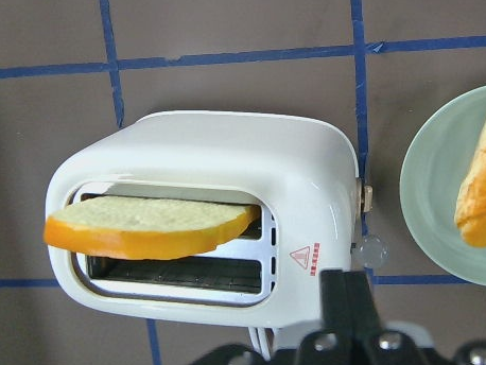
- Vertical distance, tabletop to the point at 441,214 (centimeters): 1.5
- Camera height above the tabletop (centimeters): 45.7
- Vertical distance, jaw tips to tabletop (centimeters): 31.8
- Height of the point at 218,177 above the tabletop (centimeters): 16.0
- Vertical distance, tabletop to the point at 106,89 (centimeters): 0.0
